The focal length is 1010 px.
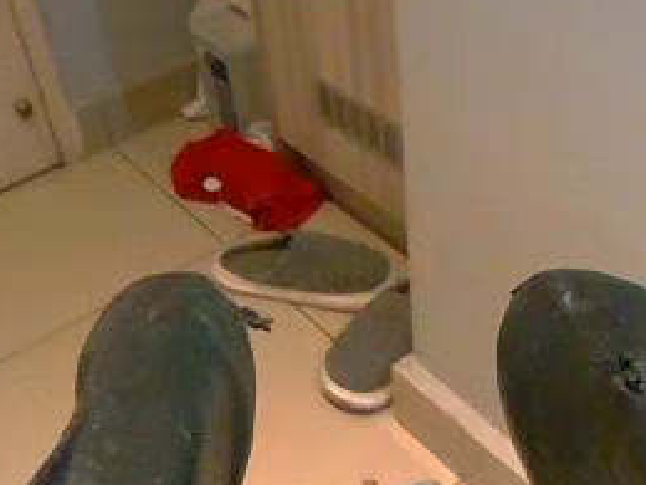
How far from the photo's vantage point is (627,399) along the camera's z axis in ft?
0.243

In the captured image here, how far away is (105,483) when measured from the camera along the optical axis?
6.4 centimetres

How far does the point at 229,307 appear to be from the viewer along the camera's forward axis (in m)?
0.098

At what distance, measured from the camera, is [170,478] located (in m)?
0.066

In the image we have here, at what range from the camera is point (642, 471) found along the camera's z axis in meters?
0.070

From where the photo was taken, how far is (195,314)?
89 mm

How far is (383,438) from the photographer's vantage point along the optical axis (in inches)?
43.98

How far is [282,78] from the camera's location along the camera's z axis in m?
1.384

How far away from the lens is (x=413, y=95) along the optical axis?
0.891m
